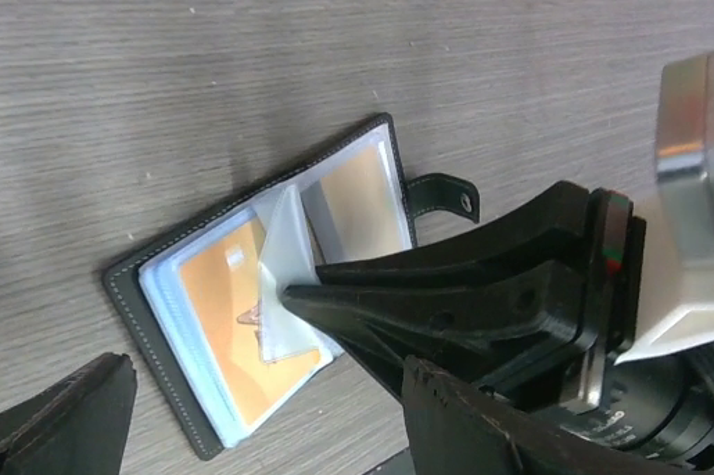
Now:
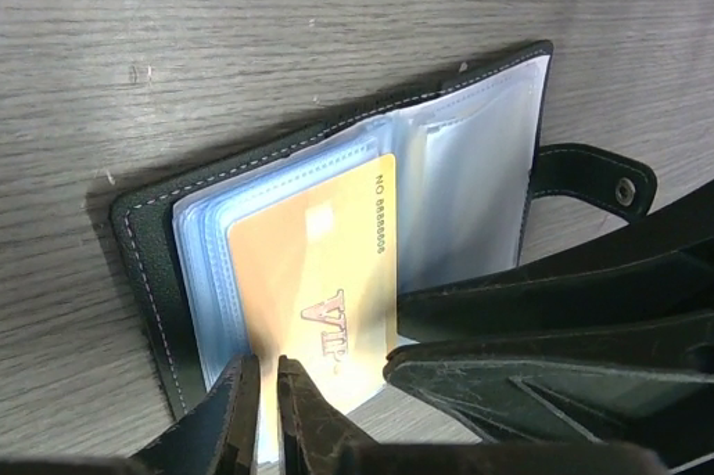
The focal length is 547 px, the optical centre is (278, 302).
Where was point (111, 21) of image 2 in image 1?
[126, 152]
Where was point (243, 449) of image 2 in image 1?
on the gripper
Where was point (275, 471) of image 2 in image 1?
[259, 439]
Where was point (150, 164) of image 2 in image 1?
[152, 226]
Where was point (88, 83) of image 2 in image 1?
[115, 185]
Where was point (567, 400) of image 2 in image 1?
moved
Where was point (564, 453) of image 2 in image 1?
on the gripper
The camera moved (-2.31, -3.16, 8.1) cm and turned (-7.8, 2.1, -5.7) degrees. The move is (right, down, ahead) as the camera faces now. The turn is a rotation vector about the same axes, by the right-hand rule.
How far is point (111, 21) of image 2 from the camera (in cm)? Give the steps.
In image 1: (126, 152)
Lens distortion: small
Corrected for the turn = (126, 152) rotated by (7.8, -2.1, 5.7) degrees = (116, 50)
Parallax in y = 50 - 21 = 29 px
Pixels from centre = 50 - 302 = -252 px
Depth = (focal length * move down - pixels from centre * move ahead) / parallax = (547 * (-3.16) - (-252) * 8.1) / 29 = (-1728.52 - (-2041.2)) / 29 = 312.68 / 29 = 10.8 cm
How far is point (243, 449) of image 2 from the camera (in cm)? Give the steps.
In image 1: it moves with the camera, so can't triangulate
Estimated depth: about 8.8 cm
